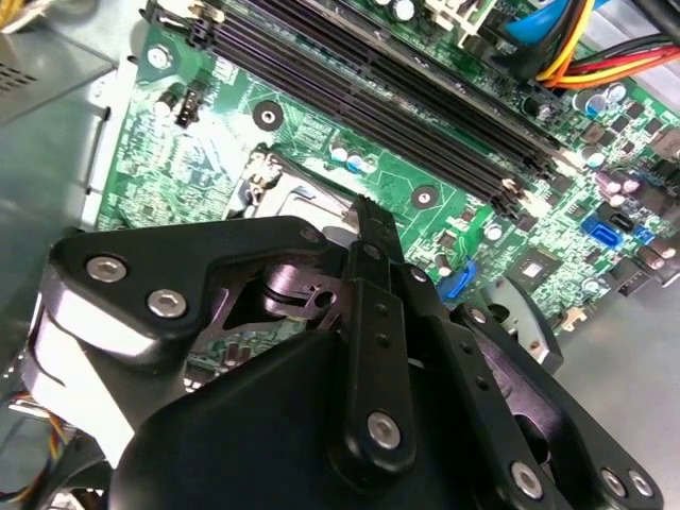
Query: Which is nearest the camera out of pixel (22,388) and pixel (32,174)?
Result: pixel (32,174)
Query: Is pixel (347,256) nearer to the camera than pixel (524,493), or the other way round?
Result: pixel (524,493)
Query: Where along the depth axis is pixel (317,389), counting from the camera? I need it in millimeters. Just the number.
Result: 76
